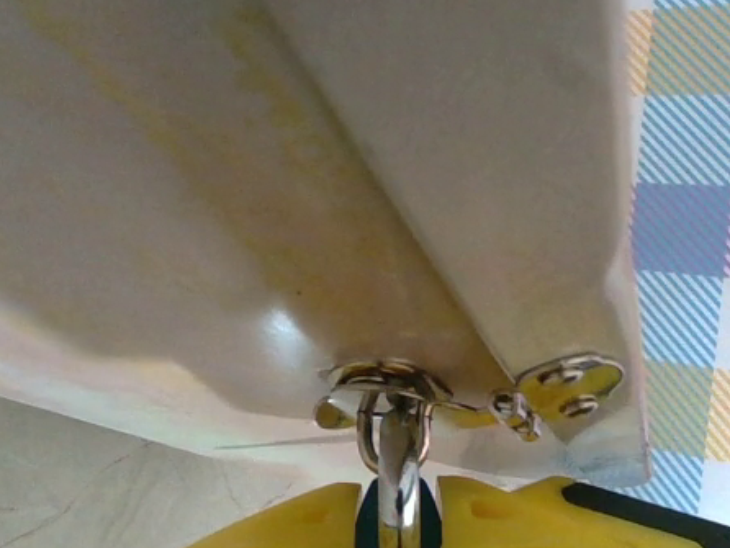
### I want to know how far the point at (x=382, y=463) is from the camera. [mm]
Roughly 72 mm.

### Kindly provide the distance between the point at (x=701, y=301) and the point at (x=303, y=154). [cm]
Roughly 64.6 cm.

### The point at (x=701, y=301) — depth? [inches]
Roughly 23.9 in.

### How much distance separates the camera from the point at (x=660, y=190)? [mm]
Roughly 626 mm.

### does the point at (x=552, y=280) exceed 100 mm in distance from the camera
Nope.

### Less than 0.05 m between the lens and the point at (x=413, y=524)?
Nope.

